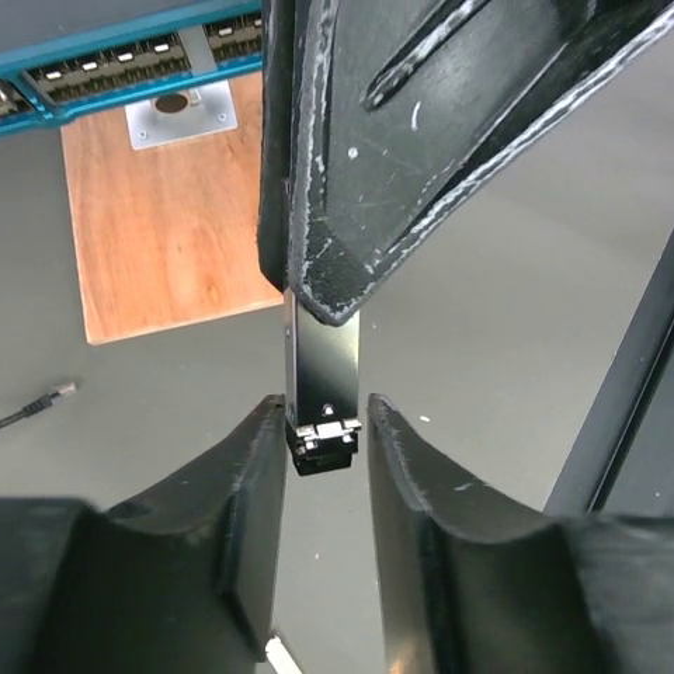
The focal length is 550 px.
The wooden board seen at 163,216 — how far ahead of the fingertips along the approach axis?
316mm
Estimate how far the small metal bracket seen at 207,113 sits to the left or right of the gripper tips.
left by 112mm
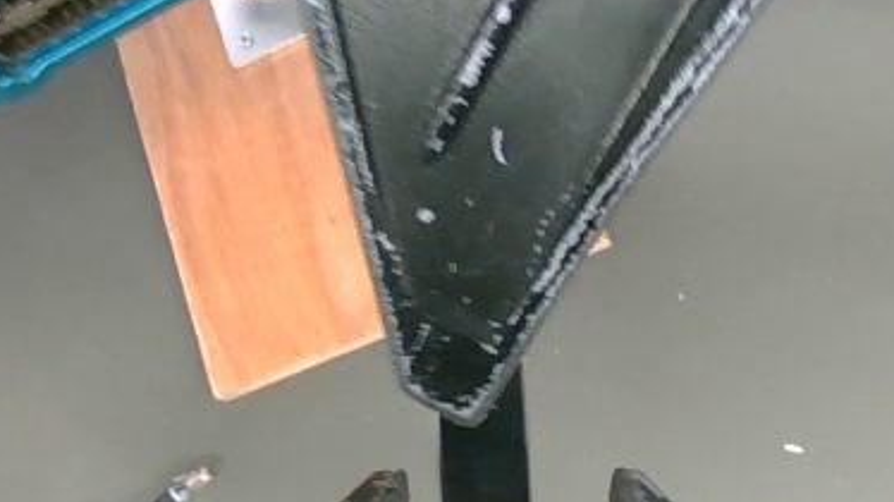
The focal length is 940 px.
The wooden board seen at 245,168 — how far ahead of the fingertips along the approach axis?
329mm
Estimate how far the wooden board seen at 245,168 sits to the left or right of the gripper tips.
left by 143mm
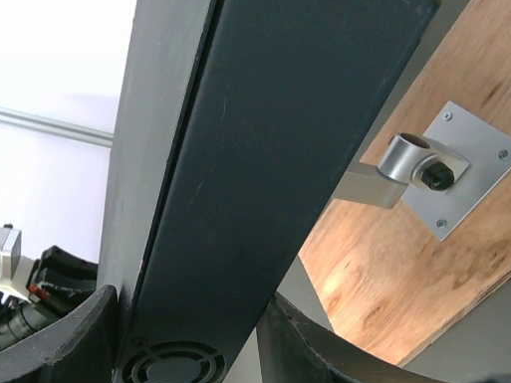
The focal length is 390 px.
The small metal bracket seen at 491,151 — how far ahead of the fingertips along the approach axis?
188mm
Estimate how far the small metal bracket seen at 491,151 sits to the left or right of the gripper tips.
right by 253mm
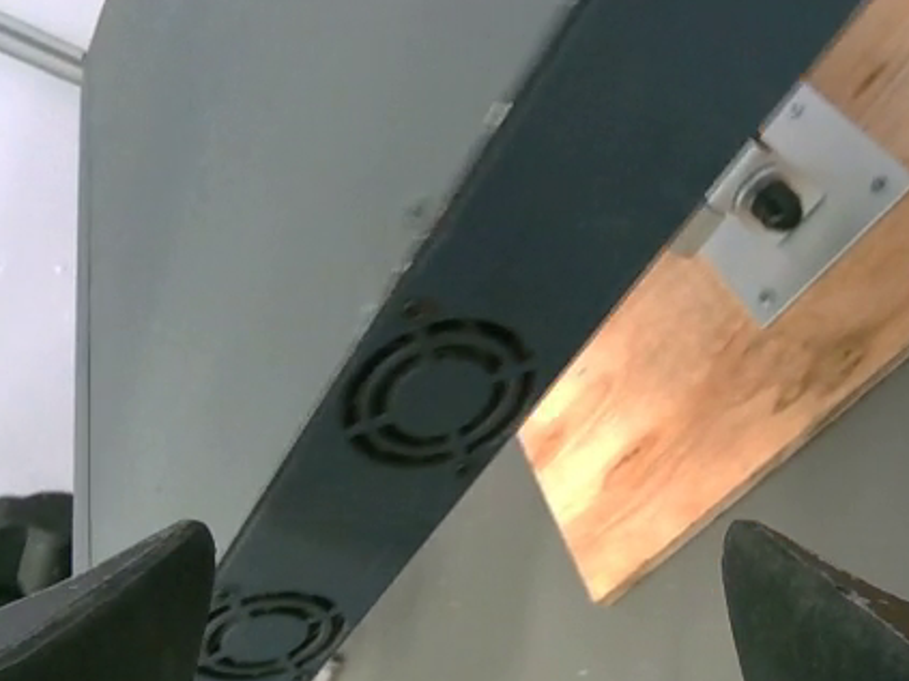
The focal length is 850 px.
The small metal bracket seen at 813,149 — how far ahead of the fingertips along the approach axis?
309mm
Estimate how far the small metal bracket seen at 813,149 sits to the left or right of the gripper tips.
right by 173mm
